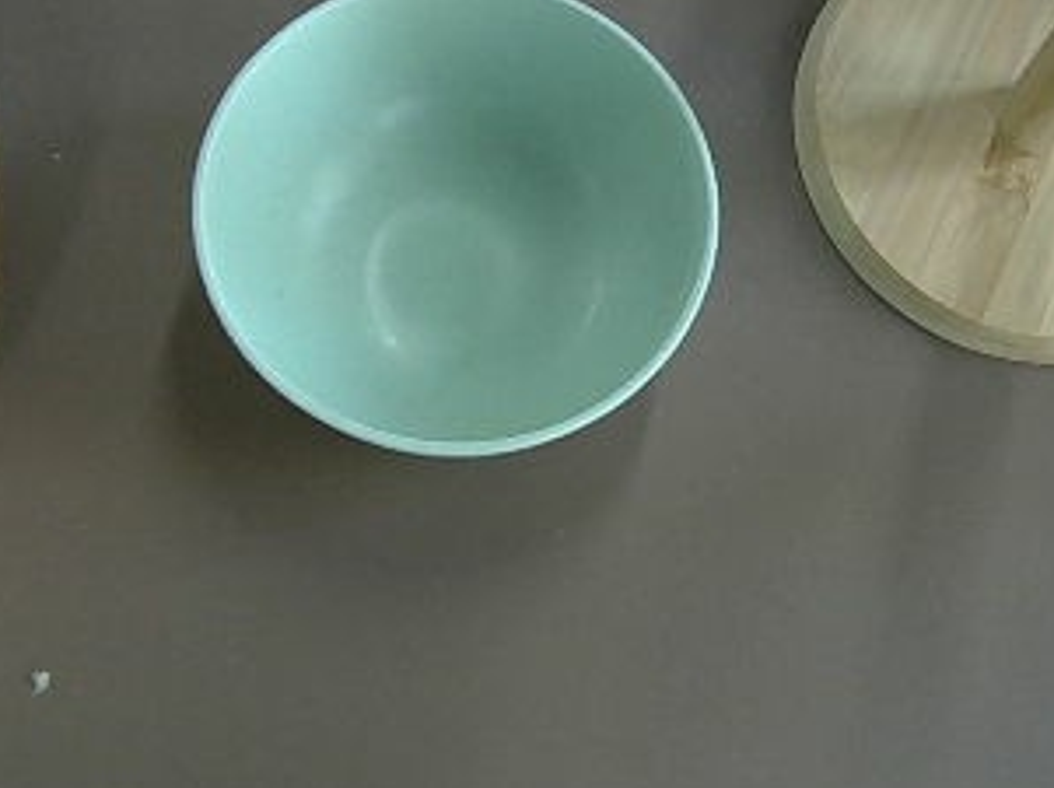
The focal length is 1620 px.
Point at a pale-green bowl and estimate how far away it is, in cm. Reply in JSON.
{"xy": [460, 194], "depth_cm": 46.7}
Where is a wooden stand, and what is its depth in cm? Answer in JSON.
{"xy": [1027, 103], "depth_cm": 47.4}
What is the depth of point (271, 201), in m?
0.43
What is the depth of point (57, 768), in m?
0.42
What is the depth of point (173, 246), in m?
0.46
